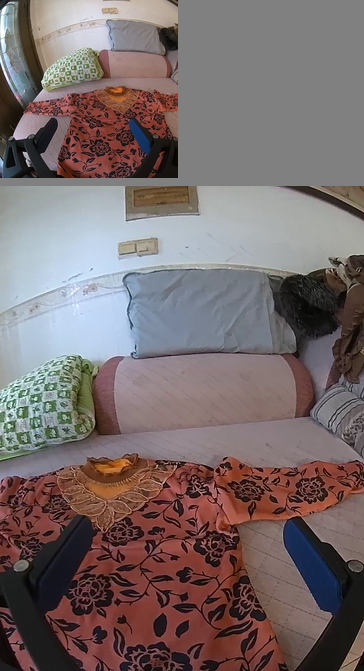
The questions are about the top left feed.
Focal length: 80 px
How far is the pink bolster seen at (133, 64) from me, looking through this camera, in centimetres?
approx. 66.1 cm

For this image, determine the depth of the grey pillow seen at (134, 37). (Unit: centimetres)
approx. 64.1 cm

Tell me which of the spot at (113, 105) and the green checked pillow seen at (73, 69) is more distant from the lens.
the green checked pillow seen at (73, 69)

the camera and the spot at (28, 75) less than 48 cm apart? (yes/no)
no

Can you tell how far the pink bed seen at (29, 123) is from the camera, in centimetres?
approx. 39.5 cm

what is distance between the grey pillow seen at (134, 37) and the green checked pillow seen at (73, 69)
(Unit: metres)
approx. 0.693 m

